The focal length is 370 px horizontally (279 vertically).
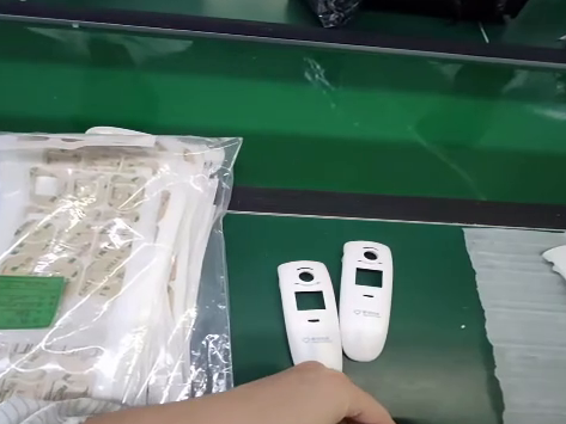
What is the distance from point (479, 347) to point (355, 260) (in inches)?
5.47

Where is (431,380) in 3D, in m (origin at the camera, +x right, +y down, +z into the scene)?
(0.118, 0.174, 0.266)

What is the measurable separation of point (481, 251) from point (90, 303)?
0.336 m

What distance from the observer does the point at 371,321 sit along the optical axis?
10.91 inches

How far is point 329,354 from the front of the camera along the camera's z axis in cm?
26.2

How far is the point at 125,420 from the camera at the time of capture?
15.0 centimetres

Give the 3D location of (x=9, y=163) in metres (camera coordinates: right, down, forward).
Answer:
(-0.220, -0.050, 0.311)

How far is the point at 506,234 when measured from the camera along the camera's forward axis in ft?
1.224

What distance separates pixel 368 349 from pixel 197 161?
10.13 inches

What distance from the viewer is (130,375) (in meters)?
0.225

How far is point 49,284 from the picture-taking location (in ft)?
0.831

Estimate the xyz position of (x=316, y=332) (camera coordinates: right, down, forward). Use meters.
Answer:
(0.027, 0.123, 0.269)

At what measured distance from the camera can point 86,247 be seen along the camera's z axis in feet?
0.926

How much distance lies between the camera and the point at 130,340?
0.793 ft

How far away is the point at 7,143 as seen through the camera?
0.983 feet
